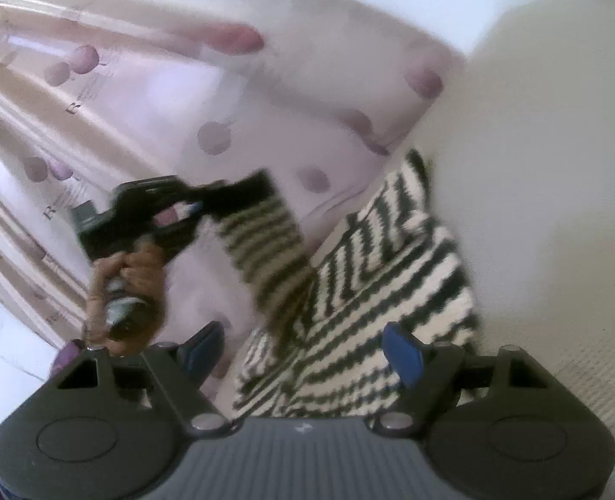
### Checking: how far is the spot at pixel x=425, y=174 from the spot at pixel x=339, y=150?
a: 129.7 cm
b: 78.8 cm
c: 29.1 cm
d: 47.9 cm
c: 29.1 cm

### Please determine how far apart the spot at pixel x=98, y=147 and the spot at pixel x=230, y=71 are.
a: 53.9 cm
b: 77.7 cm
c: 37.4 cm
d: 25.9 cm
c: 37.4 cm

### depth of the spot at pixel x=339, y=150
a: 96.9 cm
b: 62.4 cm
b: 62.4 cm

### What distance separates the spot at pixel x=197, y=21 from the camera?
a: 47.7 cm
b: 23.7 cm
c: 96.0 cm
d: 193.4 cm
a: 47.7 cm

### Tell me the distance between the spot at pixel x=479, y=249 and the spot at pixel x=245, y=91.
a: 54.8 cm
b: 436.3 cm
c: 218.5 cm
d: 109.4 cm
a: 54.8 cm

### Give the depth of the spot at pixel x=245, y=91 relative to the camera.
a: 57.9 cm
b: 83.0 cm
a: 57.9 cm

